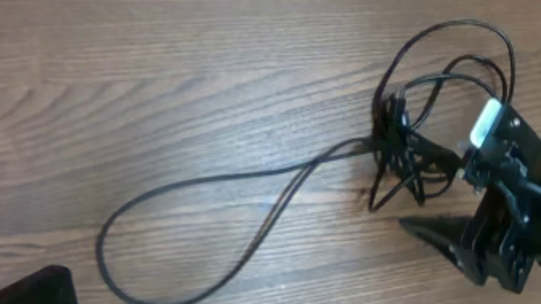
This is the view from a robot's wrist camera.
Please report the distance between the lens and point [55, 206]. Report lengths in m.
0.472

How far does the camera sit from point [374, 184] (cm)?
51.9

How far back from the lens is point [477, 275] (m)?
0.380

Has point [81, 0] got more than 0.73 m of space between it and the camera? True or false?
False.

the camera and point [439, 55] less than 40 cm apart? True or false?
False.

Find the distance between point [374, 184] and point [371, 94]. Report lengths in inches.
3.6

